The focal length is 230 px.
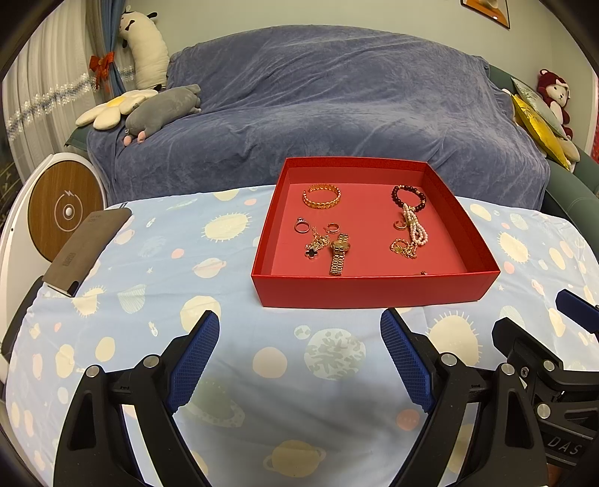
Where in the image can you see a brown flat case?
[88, 245]

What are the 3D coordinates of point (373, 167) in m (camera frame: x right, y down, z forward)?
(0.118, -0.137, 0.347)

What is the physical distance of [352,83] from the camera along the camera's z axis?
856 millimetres

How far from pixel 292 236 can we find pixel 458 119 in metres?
1.023

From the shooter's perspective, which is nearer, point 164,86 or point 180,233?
point 180,233

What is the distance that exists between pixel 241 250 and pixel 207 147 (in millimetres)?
641

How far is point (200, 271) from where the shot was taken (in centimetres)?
25.3

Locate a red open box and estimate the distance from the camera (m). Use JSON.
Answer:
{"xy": [370, 290], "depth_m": 0.188}

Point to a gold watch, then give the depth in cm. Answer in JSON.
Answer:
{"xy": [339, 254], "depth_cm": 25.4}

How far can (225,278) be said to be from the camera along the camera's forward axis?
0.245 meters

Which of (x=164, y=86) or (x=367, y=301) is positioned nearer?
(x=367, y=301)

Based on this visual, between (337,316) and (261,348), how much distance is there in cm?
7.4

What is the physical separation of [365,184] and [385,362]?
0.933 ft

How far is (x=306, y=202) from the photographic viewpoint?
33.5 centimetres

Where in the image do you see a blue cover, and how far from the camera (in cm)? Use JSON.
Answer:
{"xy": [318, 96], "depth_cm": 87.9}

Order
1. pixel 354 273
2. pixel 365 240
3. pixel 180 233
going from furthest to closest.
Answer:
1. pixel 180 233
2. pixel 365 240
3. pixel 354 273

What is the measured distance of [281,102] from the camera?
89.9 centimetres

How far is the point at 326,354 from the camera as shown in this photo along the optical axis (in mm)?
182

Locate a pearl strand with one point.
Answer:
(416, 229)

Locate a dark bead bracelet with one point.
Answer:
(409,196)

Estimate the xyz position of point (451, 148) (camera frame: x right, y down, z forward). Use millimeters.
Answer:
(539, -368, 644)

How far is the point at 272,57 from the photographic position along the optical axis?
2.845ft

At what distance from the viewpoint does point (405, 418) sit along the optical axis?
134 mm
